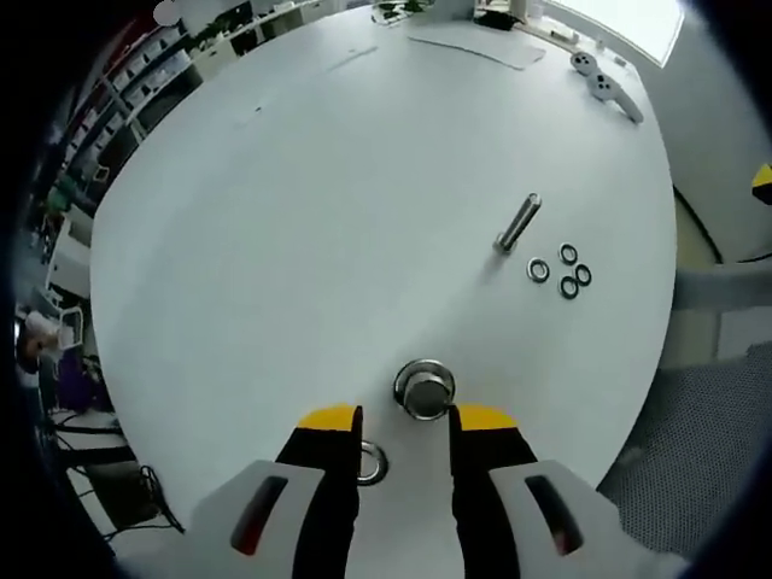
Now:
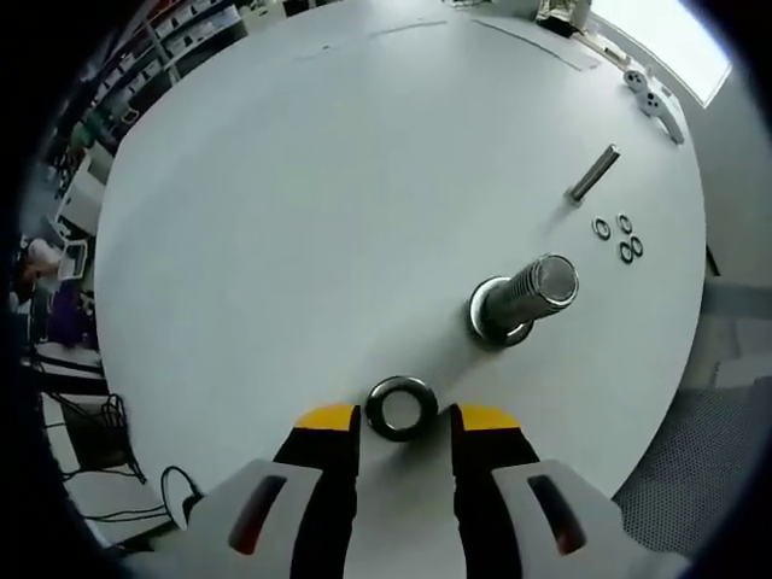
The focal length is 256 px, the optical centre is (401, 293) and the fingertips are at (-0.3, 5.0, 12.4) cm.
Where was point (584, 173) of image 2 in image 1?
[510, 221]
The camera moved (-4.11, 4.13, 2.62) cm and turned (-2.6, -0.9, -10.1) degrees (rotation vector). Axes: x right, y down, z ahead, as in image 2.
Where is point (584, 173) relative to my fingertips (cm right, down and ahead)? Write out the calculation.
In image 1: (510, 221)
Lens distortion: too large to triangulate
Estimated depth ≈ 15.9 cm
Right of the camera ≈ 15.6 cm
Down from the camera ≈ -10.3 cm
Offset = (right, down, depth) - fingertips = (15.6, -10.3, 15.9) - (-0.3, 5.0, 12.4) = (15.9, -15.3, 3.5) cm
Between the fingers? no
